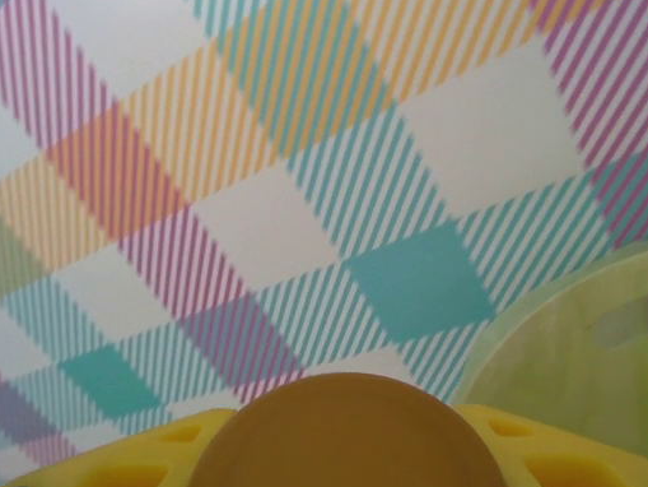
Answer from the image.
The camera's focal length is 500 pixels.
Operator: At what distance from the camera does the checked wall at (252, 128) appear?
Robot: 339 millimeters
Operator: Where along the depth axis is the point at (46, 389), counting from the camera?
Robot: 555 millimeters
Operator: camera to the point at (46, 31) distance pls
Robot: 338 millimeters
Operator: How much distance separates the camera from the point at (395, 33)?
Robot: 288 millimeters
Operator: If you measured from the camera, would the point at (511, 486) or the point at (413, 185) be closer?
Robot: The point at (511, 486)
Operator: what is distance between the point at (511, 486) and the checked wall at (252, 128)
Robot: 302 millimeters
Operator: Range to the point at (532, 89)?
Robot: 286 millimeters
